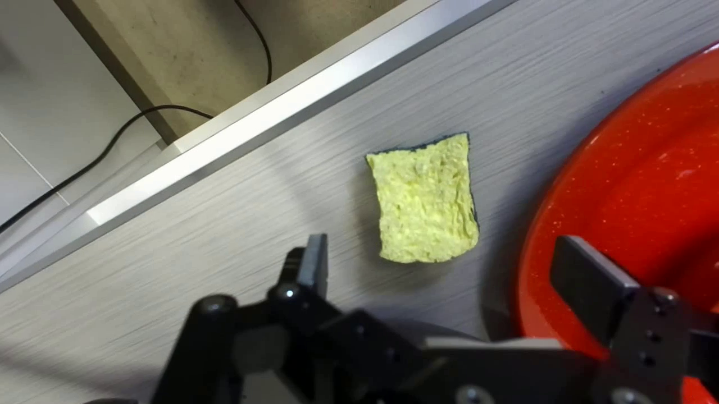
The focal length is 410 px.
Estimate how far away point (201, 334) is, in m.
0.098
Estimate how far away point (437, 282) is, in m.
0.258
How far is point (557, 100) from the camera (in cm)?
20.6
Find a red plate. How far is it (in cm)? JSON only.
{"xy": [635, 185], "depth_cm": 21.5}
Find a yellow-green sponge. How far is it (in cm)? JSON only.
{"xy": [427, 202], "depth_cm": 21.6}
